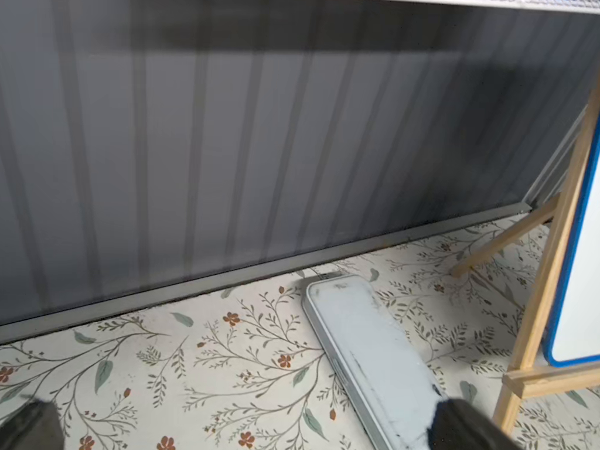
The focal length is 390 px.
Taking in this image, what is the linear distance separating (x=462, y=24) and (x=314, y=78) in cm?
19.3

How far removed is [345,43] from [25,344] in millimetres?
443

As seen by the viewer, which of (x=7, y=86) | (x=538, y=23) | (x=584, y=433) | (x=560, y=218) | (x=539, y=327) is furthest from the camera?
(x=538, y=23)

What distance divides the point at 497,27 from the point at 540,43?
10.1 cm

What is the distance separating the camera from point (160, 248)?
0.457m

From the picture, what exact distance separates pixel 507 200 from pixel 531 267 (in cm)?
18.9

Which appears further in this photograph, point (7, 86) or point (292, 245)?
point (292, 245)

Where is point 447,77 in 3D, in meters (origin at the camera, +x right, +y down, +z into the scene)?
(0.181, -0.175, 0.519)

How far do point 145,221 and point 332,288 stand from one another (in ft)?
0.773

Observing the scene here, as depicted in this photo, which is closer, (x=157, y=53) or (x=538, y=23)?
(x=157, y=53)

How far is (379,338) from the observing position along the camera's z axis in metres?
0.463

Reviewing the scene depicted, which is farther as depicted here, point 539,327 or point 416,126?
point 416,126

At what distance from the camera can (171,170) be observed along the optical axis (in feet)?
1.305

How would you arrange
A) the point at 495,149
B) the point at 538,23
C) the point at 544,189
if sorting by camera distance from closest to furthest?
the point at 538,23, the point at 495,149, the point at 544,189

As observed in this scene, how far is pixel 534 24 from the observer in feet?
1.768

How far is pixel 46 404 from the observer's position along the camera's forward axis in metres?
0.086

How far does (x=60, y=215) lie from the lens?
36.3 centimetres

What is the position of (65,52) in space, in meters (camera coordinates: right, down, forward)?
(-0.185, -0.127, 0.279)

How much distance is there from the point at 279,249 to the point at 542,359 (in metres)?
0.311

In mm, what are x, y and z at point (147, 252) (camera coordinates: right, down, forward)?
(-184, 30, 452)

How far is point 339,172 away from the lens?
531mm

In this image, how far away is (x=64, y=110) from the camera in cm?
30.6

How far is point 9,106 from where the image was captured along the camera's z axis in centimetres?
28.1
